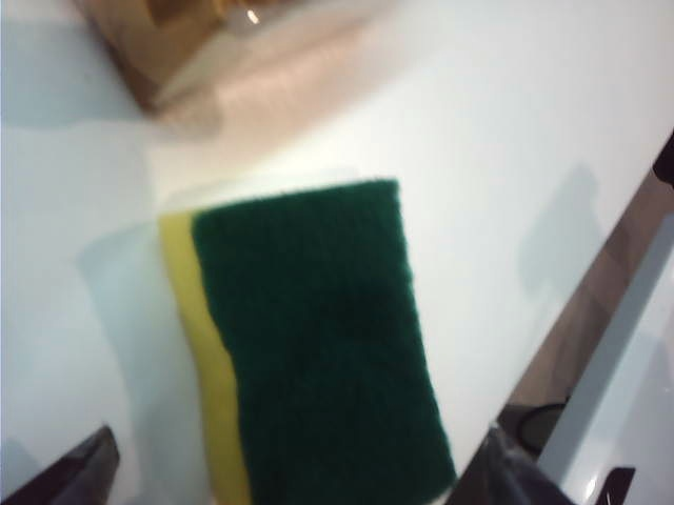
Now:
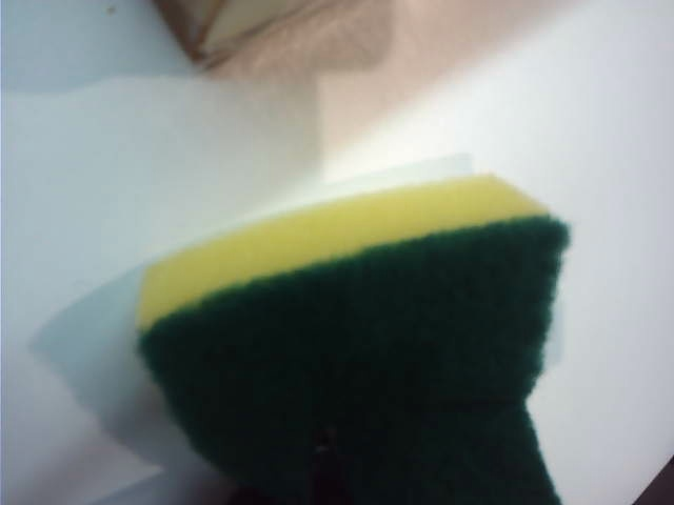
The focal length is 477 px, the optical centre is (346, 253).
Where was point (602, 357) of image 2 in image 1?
hidden
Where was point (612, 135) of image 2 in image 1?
[388, 175]
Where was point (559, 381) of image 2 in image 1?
hidden
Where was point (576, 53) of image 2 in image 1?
[357, 124]
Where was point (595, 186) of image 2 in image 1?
hidden
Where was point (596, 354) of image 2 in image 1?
hidden
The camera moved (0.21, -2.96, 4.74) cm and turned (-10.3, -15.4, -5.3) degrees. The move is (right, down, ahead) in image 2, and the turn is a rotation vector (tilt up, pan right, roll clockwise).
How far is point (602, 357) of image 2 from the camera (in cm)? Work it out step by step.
In image 1: hidden, so can't triangulate
Depth ≈ 13.3 cm
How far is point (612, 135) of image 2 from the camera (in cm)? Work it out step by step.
In image 1: (388, 175)
Lens distortion: small
Corrected for the turn = (388, 175) rotated by (10.3, 15.4, 5.3) degrees = (542, 86)
Disparity in x = 542 − 612 = -70 px
Pixels from centre = 542 − 346 = 196 px
Depth = (focal length × move right − pixels from centre × move ahead) ÷ disparity = (477 × 0.21 − 196 × 4.74) ÷ (-70) = (100.17 − 929.04) ÷ (-70) = -828.87 ÷ (-70) = 11.8 cm
